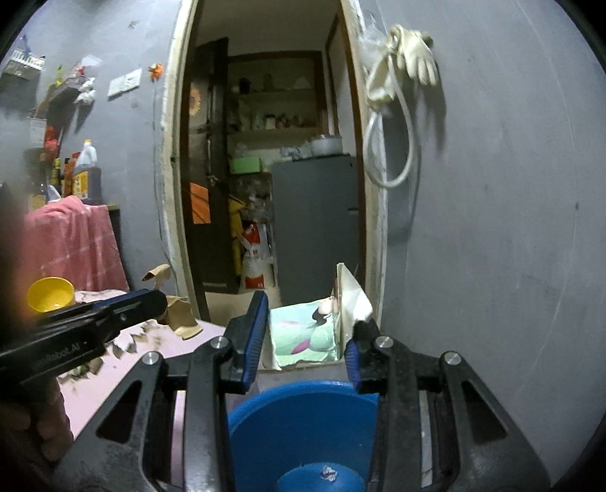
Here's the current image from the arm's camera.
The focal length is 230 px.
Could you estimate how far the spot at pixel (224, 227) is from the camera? 154.5 cm.
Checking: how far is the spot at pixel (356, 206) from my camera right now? 114.4 cm.
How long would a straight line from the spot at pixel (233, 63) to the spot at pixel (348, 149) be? 144.0 cm.
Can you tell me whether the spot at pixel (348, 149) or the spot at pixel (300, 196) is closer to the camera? The spot at pixel (300, 196).
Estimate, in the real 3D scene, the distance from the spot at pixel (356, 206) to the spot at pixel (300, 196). 28.8 cm.
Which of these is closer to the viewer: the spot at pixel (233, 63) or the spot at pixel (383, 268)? The spot at pixel (383, 268).
